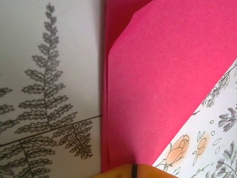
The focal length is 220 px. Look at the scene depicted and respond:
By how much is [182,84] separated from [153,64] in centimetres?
2.2

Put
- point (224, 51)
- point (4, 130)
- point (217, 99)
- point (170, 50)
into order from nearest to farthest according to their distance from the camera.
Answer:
point (4, 130), point (170, 50), point (224, 51), point (217, 99)

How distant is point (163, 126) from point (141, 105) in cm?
2.0

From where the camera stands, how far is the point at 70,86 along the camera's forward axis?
6.2 cm

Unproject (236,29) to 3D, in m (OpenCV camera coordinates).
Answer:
(0.057, -0.029, 0.101)

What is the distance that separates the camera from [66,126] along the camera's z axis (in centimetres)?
6.5

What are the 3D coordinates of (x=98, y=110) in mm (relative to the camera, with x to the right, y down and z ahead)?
(-6, 7, 71)

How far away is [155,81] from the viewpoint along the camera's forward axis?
8.0 centimetres

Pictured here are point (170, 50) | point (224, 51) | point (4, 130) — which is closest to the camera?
point (4, 130)

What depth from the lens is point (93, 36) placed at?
0.061 meters

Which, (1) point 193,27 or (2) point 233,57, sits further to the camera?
(2) point 233,57

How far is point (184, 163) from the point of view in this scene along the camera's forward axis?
12.6cm

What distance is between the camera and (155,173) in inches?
3.07

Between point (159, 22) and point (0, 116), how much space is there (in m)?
0.054

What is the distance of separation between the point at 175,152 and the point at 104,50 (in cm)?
7.6

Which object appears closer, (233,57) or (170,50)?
(170,50)

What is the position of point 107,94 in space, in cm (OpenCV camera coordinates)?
(-0.4, 0.2, 7.1)

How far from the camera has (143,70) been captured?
0.075 metres

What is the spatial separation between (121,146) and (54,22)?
51 millimetres

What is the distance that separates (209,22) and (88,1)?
0.053 meters

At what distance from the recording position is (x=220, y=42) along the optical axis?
96 mm

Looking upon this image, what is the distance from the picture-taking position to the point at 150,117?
8.6 cm

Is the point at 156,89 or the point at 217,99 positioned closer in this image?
the point at 156,89
